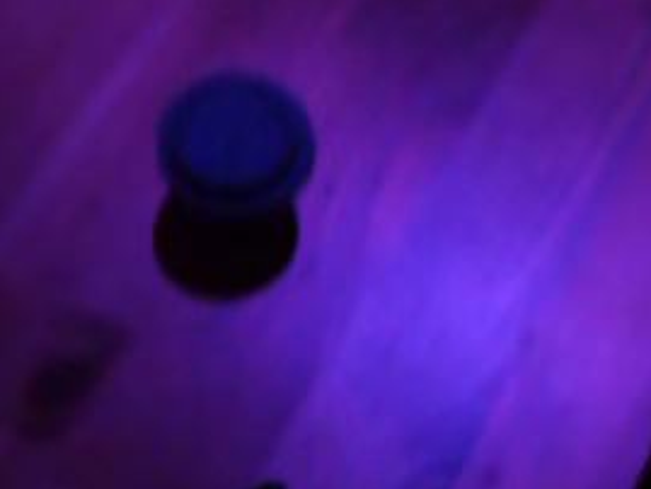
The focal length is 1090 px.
> dist pixel (228,400) to the capsule near (238,144)?
2.7 inches
> I'd like the distance from the camera to pixel (436,20).
12.6 inches
> what's the real distance pixel (519,163) to pixel (436,20)
2.0 inches
> What is the depth value of pixel (289,376)?
11.2 inches
> Can you tell if the capsule near (238,144) is more than 5 inches away from the camera?
yes
> Give the depth of pixel (228,400) relative to the camera.
11.2 inches
> Given pixel (400,487) and pixel (228,18), return the one closer to the camera.
pixel (400,487)
